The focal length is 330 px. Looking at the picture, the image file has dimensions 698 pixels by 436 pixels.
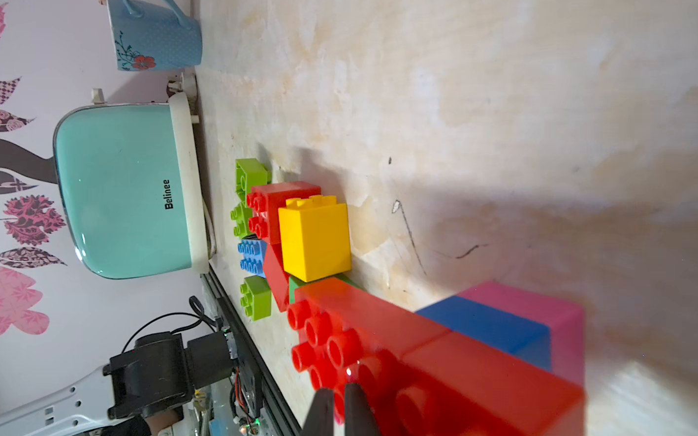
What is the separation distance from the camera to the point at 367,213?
0.183 m

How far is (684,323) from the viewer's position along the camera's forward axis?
82mm

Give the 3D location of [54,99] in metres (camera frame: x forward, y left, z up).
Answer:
(0.538, 0.495, 0.186)

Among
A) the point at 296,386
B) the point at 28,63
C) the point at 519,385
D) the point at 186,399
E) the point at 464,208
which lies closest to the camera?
the point at 519,385

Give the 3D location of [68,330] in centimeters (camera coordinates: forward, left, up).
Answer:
(63.0, 55.1, -20.7)

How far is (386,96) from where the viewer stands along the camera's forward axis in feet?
0.517

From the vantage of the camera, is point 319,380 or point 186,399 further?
point 186,399

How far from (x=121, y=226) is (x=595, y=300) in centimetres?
56.7

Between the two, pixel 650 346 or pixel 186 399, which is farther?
pixel 186 399

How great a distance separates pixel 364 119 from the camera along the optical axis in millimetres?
173

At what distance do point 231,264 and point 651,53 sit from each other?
0.481 meters

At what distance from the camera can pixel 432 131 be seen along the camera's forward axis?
0.137 meters

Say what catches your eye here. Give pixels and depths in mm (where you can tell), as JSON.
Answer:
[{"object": "pink brick", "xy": [543, 311], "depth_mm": 100}, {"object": "blue brick", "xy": [487, 330]}]

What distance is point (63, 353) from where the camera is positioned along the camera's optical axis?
2.084 ft

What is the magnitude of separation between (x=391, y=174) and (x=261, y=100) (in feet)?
0.588

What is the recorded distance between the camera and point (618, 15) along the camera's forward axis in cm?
8.4

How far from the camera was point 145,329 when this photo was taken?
0.708 meters

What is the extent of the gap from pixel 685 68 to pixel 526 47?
1.51 inches
